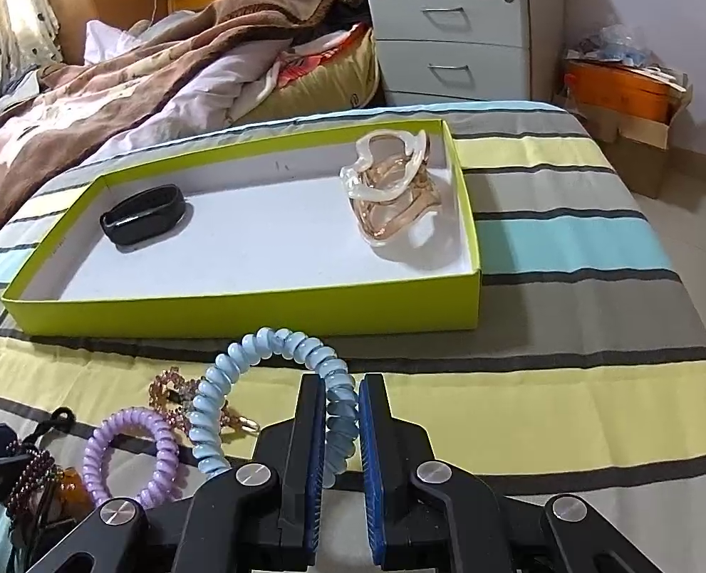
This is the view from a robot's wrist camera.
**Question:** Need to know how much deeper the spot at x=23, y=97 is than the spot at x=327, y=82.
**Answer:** about 84.6 cm

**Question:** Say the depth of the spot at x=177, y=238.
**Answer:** about 27.6 cm

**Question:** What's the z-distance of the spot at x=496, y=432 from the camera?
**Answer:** about 15.0 cm

